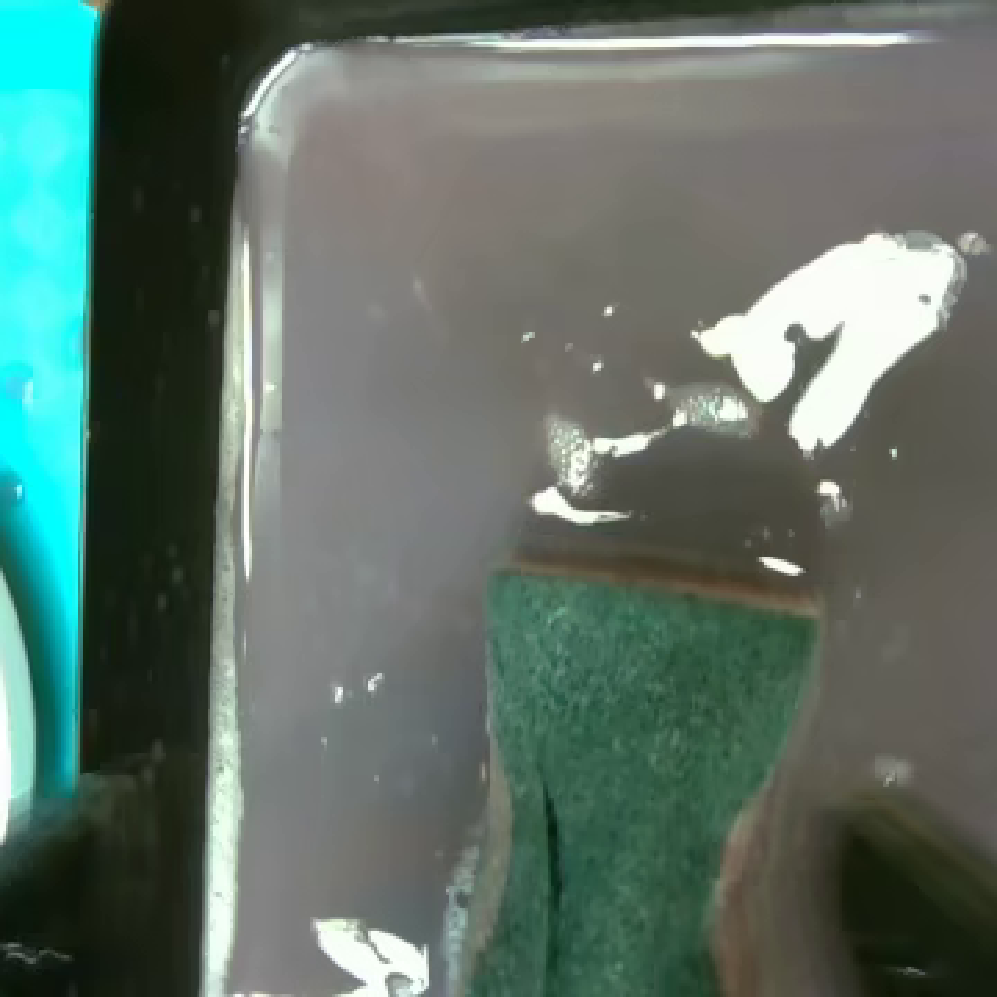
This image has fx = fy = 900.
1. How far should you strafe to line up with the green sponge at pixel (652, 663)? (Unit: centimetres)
Right: 2.9 cm.
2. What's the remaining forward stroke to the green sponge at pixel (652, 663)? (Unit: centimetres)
4.8 cm.
